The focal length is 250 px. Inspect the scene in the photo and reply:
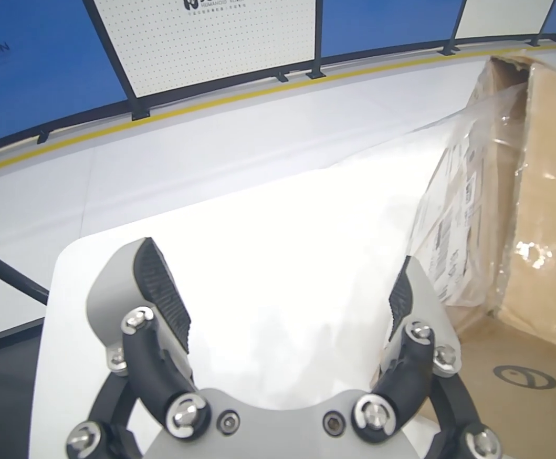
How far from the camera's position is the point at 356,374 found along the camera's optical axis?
0.20m

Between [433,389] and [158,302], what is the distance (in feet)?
0.33

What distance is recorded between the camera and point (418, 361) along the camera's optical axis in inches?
2.73

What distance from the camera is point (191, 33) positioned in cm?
178.8

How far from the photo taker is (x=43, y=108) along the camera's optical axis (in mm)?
1740

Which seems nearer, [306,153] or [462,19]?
[306,153]

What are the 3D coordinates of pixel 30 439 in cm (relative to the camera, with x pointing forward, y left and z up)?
(18.1, 21.0, -17.6)

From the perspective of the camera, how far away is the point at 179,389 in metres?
0.06

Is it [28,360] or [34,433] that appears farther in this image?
[28,360]

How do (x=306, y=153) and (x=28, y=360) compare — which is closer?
(x=28, y=360)

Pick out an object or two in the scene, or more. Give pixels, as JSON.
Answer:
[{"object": "box", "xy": [543, 205]}]

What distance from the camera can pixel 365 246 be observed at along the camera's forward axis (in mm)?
281

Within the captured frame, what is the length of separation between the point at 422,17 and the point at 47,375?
326.7cm

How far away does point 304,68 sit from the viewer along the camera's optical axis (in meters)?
2.22

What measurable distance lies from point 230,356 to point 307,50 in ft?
8.25

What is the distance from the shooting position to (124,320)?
7.7 centimetres

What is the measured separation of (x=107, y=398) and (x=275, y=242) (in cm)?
23.0

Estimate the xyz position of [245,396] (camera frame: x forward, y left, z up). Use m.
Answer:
(0.196, 0.027, -0.138)
